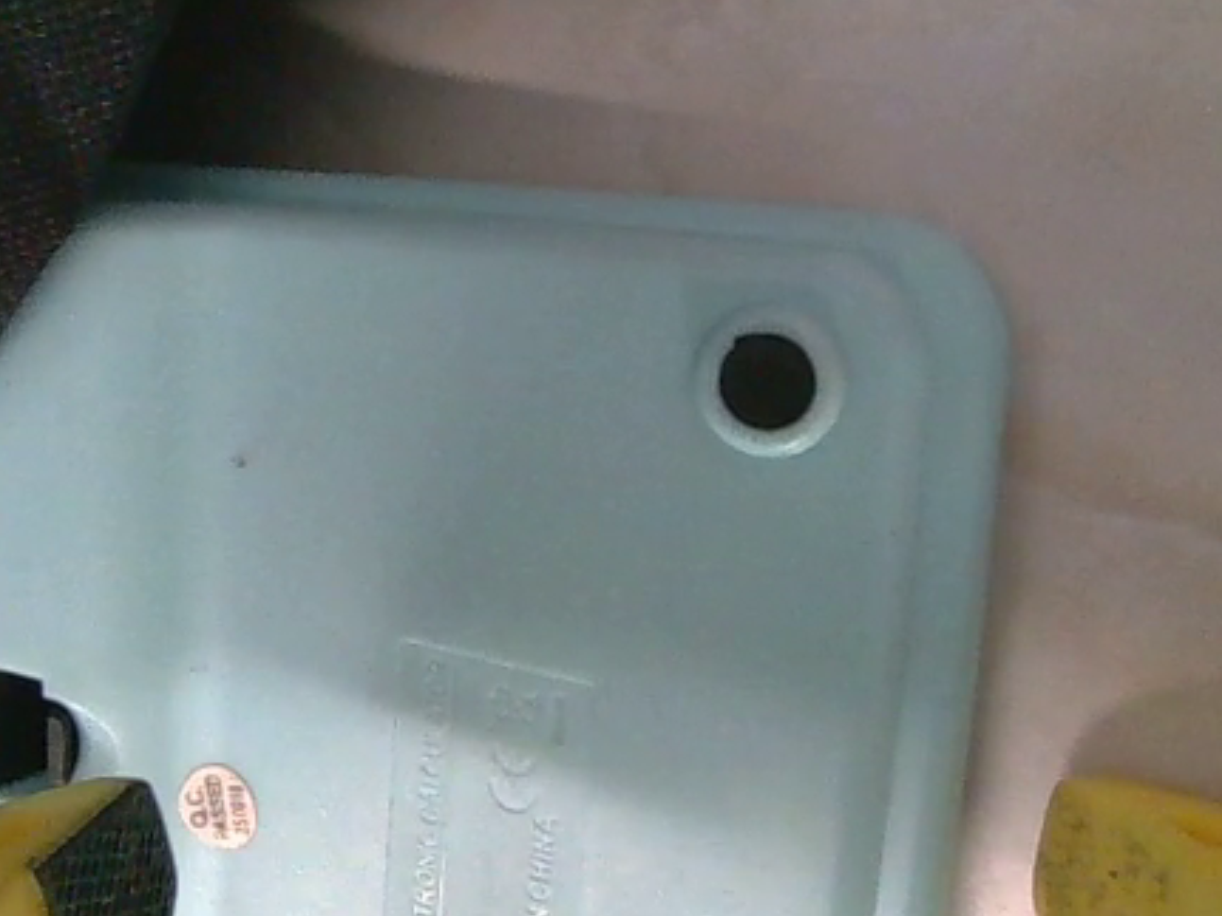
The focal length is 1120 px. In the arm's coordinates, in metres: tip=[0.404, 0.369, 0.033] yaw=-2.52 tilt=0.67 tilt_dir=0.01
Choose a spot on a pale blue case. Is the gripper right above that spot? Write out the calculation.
Pale blue case: pixel (514, 543)
Spot straight below the gripper: (629, 816)
Gap right in the picture ≈ -0.010 m
Gap up in the picture ≈ 0.024 m
Picture right, in the arm's axes = (cos(yaw), sin(yaw)) = (cos(-2.52), sin(-2.52)) = (-0.813, -0.582)
Picture up, in the arm's axes = (-sin(yaw), cos(yaw)) = (0.582, -0.813)
Move = gap right × picture right + gap up × picture up = -0.010 × (-0.813, -0.582) + 0.024 × (0.582, -0.813) = (0.022, -0.014) m
Goal = tip + move = (0.404, 0.369) + (0.022, -0.014) = (0.426, 0.355) m
Distance to move = √(0.022² + (-0.014)²) = 0.026 m
Lined up (within 0.02 m)? 0.026 ≥ 0.02, so no
